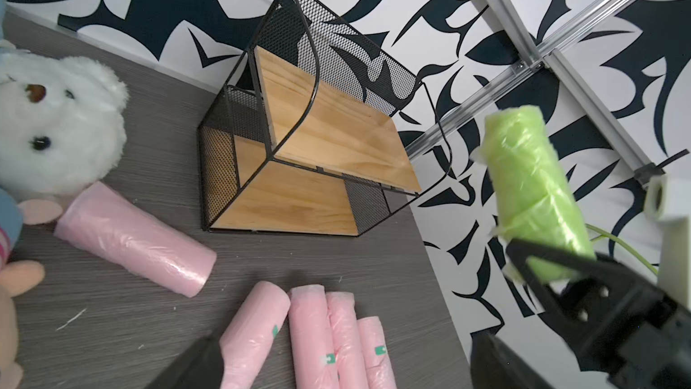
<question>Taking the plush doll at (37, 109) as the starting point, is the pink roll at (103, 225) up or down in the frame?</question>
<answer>down</answer>
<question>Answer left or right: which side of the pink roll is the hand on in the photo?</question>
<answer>right</answer>
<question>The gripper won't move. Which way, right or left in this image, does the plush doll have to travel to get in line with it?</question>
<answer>right</answer>
